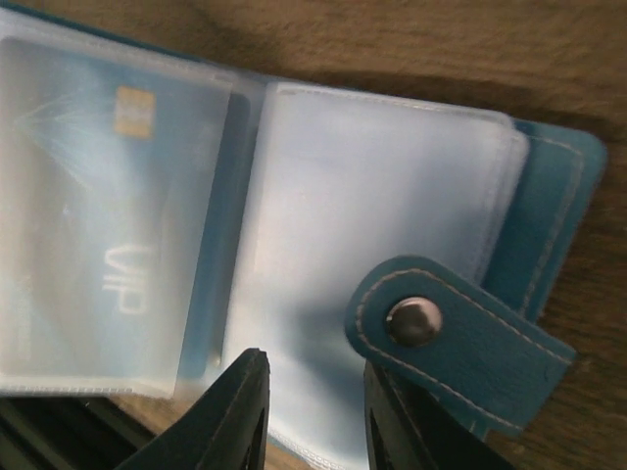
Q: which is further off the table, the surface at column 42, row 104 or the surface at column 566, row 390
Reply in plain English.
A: The surface at column 42, row 104 is higher.
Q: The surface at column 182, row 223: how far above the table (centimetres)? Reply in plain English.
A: Its height is 1.9 centimeters.
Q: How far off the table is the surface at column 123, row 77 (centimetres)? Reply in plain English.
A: Its height is 3.4 centimeters.
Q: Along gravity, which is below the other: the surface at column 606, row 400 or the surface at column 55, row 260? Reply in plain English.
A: It's the surface at column 606, row 400.
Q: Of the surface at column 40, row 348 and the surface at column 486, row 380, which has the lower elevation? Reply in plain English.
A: It's the surface at column 486, row 380.
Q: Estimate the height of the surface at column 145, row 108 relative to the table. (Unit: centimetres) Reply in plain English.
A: Its height is 2.9 centimeters.
